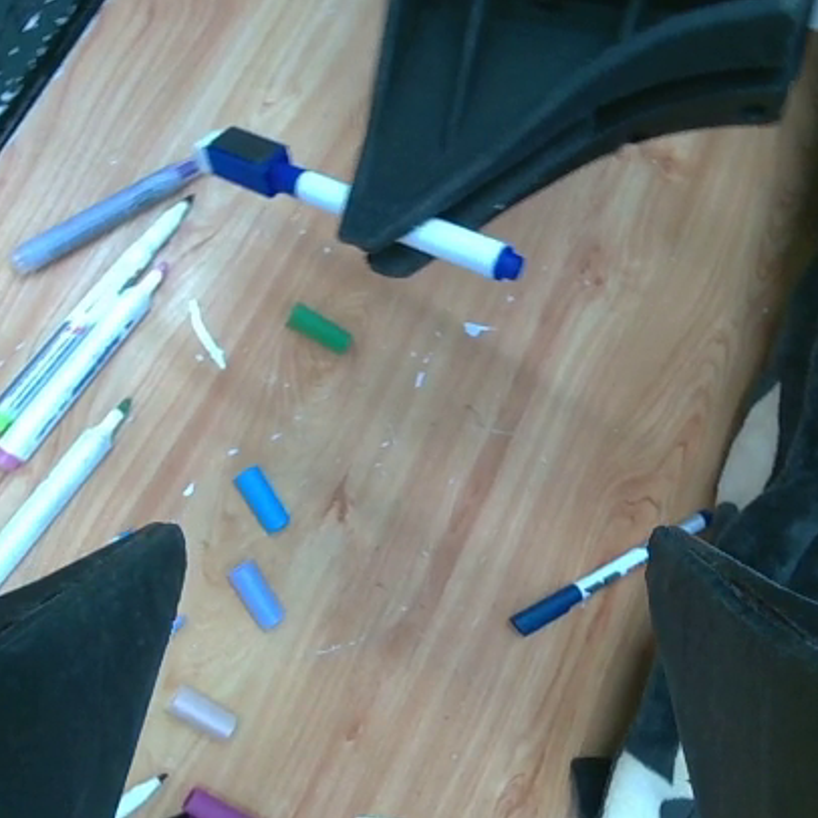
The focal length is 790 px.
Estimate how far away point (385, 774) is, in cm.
38.7
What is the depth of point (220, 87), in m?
0.370
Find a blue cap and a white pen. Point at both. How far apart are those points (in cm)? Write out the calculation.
Blue cap: at (252, 482), depth ≈ 35.9 cm
White pen: at (131, 305), depth ≈ 34.2 cm
Gap across the image ≈ 9.2 cm
Depth gap = 35.9 - 34.2 = 1.7 cm
Straight-line distance = √(gap across the image² + depth gap²) = √(9.2² + 1.7²) = 9.4 cm
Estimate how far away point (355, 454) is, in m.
0.388
